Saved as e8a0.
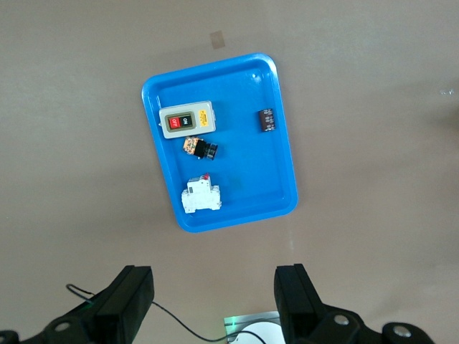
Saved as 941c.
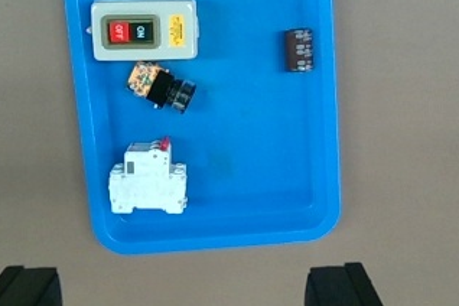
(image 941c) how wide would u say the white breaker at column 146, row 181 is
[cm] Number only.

7.8

